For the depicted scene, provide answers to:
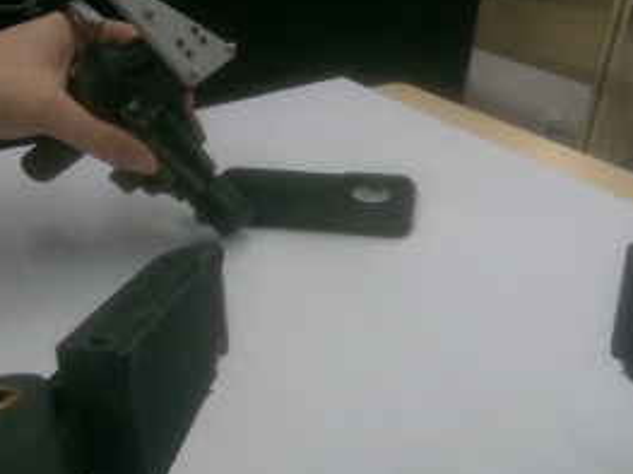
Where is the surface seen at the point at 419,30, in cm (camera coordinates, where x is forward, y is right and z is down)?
(151.1, 30.7, -60.9)

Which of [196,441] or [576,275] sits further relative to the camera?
[576,275]

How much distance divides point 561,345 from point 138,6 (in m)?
0.299

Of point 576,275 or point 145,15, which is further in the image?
point 576,275

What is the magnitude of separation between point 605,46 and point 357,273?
1.567 meters

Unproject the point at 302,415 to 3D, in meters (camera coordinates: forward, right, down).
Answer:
(0.256, -0.006, 0.087)

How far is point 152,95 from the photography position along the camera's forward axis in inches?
12.77

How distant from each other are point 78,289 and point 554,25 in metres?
1.752

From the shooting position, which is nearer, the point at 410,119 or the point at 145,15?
the point at 145,15

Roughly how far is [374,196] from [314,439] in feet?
0.737

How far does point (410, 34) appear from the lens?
150.0 cm

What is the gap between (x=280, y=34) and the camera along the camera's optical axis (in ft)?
4.097

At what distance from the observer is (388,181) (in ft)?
1.417

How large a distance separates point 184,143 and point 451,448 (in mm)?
250

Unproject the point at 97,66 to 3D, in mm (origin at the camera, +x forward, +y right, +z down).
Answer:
(309, -122, -96)

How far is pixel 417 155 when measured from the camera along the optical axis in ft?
1.634

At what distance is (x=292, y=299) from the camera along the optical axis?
1.083 feet

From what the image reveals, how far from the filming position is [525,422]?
0.243m

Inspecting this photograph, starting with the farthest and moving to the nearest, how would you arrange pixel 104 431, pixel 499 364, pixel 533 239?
pixel 533 239, pixel 499 364, pixel 104 431

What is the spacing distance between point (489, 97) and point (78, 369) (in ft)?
8.570

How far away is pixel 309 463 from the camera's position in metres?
0.233

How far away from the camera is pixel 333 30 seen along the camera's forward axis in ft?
4.381

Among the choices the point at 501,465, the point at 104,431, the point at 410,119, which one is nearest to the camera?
the point at 104,431
